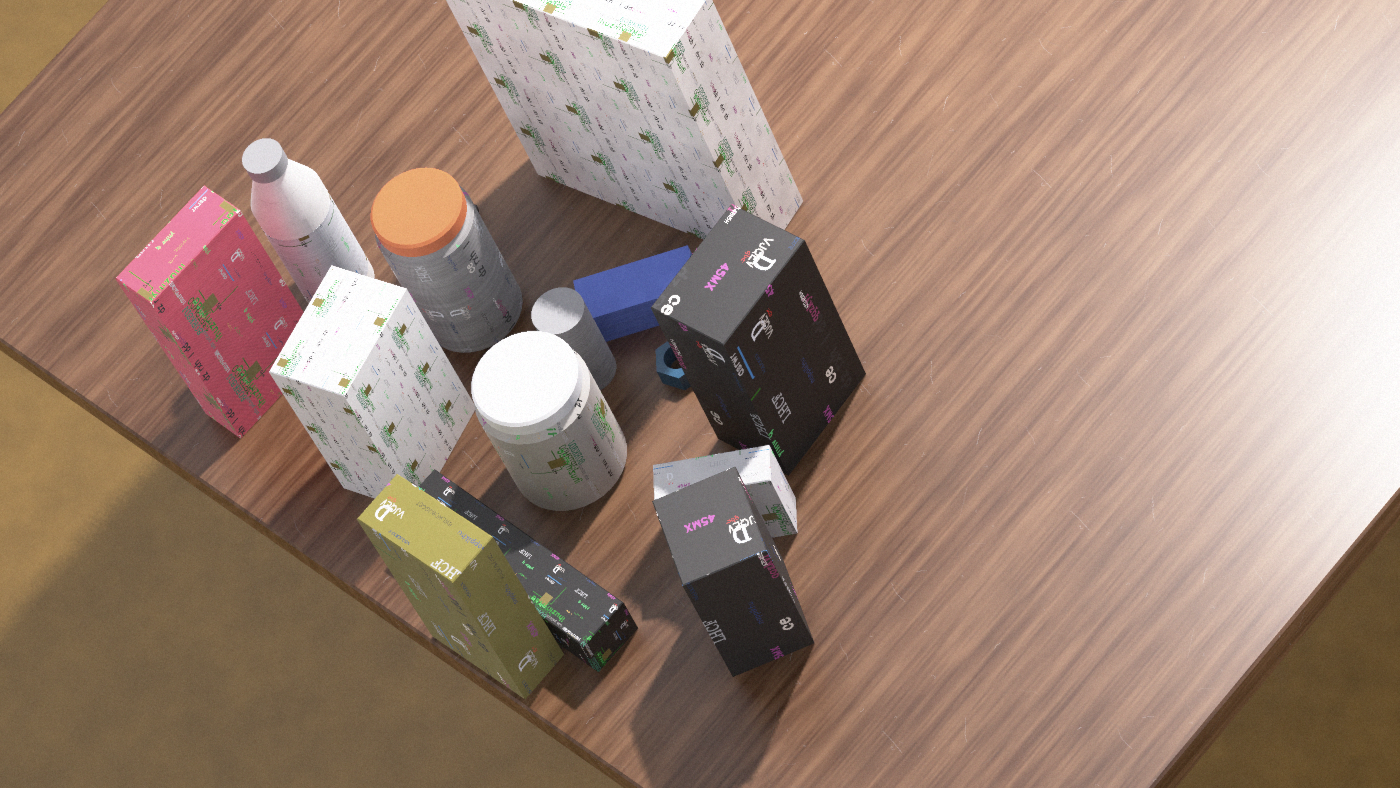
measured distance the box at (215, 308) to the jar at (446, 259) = 0.17 m
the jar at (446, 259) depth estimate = 3.55 m
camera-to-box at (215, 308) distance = 3.57 m
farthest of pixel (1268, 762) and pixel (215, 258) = Pixel (1268, 762)
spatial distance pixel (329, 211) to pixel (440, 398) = 0.17 m
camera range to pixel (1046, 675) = 3.38 m
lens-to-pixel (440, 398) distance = 3.57 m
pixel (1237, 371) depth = 3.47 m
